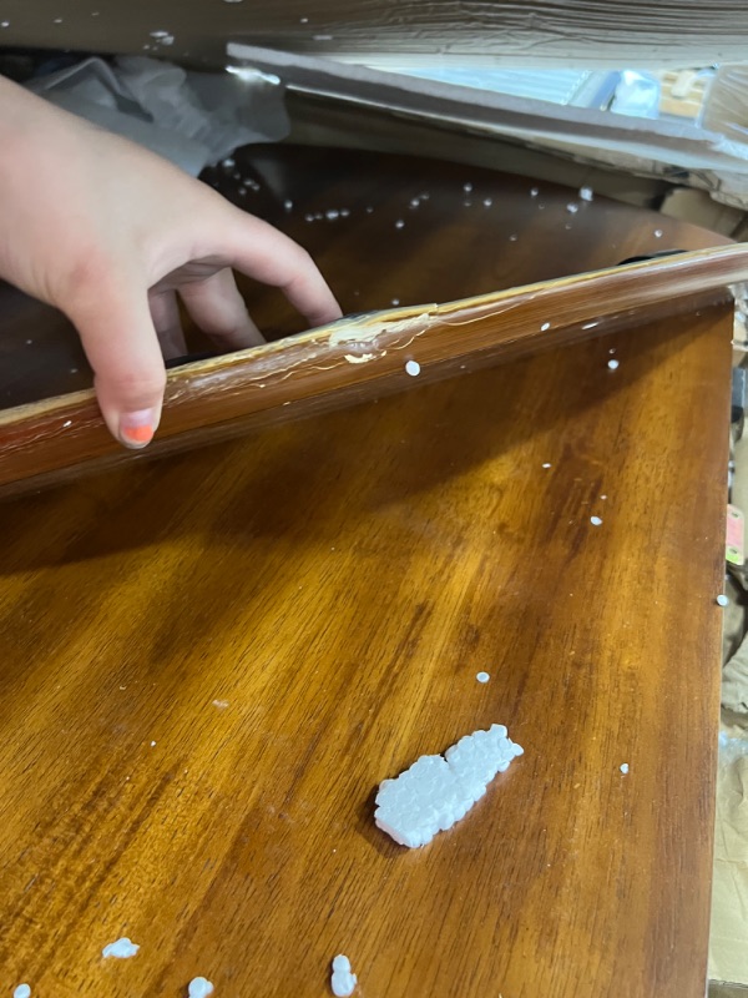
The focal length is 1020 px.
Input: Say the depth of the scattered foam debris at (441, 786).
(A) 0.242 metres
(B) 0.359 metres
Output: B
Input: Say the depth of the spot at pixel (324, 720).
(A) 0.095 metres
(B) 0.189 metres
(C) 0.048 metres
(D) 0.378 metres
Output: D
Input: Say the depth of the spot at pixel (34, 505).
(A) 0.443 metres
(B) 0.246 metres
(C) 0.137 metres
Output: A
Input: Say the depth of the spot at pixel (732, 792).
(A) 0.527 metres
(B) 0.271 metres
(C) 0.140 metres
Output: A
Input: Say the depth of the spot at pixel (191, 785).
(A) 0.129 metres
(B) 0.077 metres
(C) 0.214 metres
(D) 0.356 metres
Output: D
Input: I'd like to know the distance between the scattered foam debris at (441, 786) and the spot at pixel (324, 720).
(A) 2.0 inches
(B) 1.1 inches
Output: A
